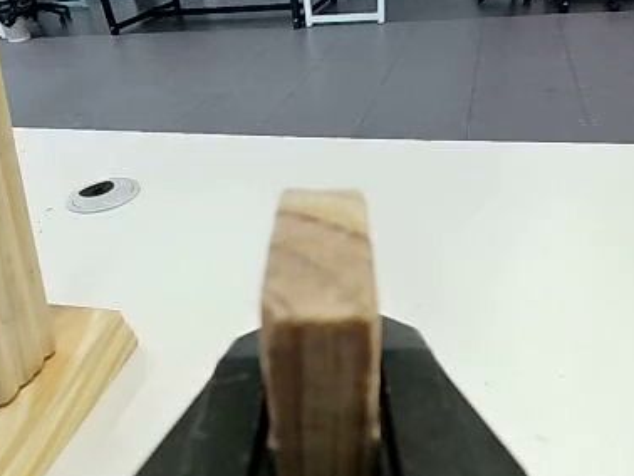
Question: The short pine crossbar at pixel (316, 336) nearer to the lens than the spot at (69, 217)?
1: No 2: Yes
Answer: 2: Yes

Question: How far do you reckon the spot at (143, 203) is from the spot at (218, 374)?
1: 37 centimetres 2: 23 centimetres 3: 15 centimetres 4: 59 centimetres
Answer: 1: 37 centimetres

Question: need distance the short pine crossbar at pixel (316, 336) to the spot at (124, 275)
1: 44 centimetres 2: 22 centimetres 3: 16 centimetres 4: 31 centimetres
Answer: 4: 31 centimetres

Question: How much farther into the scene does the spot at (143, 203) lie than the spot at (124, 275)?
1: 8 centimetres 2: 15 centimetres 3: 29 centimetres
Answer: 1: 8 centimetres

